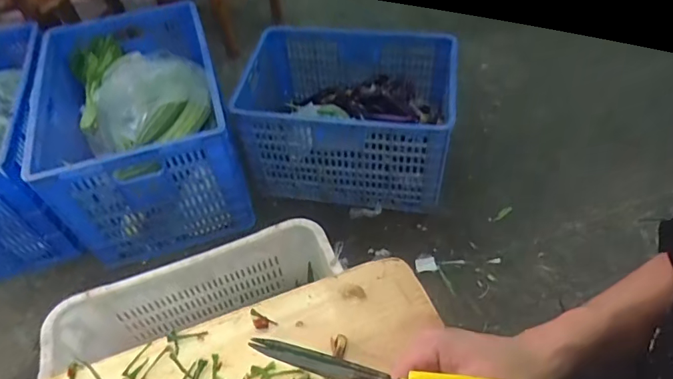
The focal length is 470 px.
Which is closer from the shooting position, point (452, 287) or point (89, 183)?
point (89, 183)

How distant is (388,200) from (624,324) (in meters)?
1.079

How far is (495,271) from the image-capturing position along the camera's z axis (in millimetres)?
1284

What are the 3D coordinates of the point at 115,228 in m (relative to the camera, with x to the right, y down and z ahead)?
(-0.601, 0.106, 1.263)

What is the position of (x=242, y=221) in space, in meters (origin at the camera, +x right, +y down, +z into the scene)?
(-0.284, 0.096, 1.408)

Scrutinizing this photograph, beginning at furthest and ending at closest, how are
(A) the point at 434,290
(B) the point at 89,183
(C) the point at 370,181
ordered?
(C) the point at 370,181 > (A) the point at 434,290 > (B) the point at 89,183

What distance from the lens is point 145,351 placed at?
1.365 ft

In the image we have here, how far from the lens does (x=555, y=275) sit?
4.120 feet

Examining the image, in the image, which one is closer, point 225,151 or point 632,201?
point 225,151

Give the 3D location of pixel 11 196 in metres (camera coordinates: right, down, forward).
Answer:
(-0.827, 0.018, 1.185)

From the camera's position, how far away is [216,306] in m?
1.123

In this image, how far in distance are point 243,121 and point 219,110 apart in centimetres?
7.1

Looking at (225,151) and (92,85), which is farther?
(92,85)

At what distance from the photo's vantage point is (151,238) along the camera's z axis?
1339 millimetres

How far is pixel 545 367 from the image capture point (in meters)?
0.329

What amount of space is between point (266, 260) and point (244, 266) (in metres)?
0.053

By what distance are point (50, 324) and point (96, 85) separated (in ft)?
2.789

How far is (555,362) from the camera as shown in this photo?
1.094ft

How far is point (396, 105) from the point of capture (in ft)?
5.414

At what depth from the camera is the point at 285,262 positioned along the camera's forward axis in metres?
1.131

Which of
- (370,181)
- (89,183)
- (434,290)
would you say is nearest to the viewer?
(89,183)

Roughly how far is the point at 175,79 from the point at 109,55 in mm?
312

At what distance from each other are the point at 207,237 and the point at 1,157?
0.549m
